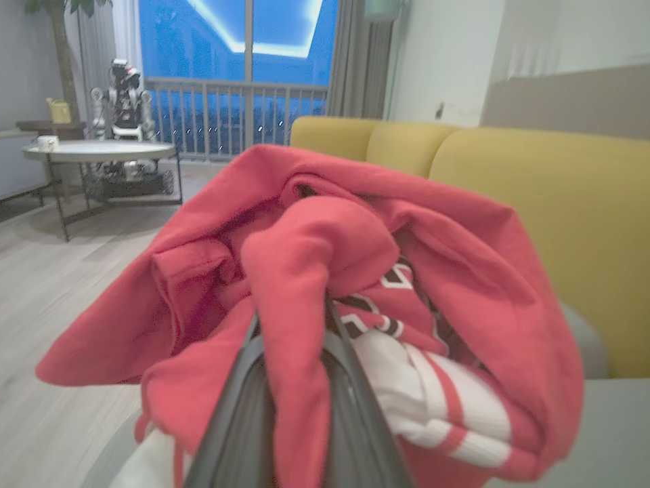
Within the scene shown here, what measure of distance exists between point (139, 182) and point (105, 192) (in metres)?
0.23

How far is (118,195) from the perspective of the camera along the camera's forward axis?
7.046 feet

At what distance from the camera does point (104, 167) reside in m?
2.16

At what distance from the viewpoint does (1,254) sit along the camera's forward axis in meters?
1.36

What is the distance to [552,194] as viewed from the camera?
0.82 meters

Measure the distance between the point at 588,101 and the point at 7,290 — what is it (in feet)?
6.90

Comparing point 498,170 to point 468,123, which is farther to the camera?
point 468,123

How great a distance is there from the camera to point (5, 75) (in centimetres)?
182.5

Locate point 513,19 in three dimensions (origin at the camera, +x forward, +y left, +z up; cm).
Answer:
(145.1, -81.9, 97.6)

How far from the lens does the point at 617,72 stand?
0.96m

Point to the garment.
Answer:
(436,223)

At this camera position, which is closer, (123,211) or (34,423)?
(34,423)

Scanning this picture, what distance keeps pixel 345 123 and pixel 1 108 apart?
7.442ft

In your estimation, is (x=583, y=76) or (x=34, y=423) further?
(x=583, y=76)

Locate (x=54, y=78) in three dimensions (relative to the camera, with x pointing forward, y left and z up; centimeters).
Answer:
(226.7, 208.4, 127.7)

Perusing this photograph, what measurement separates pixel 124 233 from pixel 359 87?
231.6 centimetres

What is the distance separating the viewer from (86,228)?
5.606 feet

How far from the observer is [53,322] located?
3.239 ft
